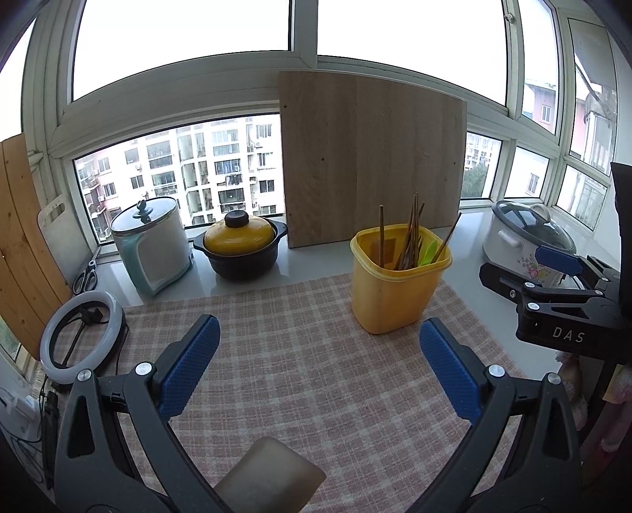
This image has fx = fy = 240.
**Distance of the green plastic utensil located at (x=429, y=253) from the lens (cm)? Answer in JSON.**
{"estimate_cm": 35}

**Distance of the checked cloth located at (x=308, y=367) from the lens (cm)? Answer in JSON.**
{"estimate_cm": 33}

**Distance of the yellow plastic utensil holder located at (x=399, y=288) from the lens (cm)? Answer in JSON.**
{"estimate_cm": 31}

**Distance of point (x=161, y=363) from the lens (cm)? Answer in JSON.**
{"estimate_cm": 6}

**Distance of point (x=463, y=310) from the lens (cm)? Answer in JSON.**
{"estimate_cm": 41}

**Distance of point (x=367, y=432) from the lens (cm)? Answer in JSON.**
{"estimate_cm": 24}

**Say which is nearer to the lens: point (x=355, y=138) or point (x=124, y=369). Answer in JSON.**
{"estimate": "point (x=124, y=369)"}

**How far is point (x=378, y=397) from me, looking through this camera (cm)? Answer in JSON.**
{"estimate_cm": 28}

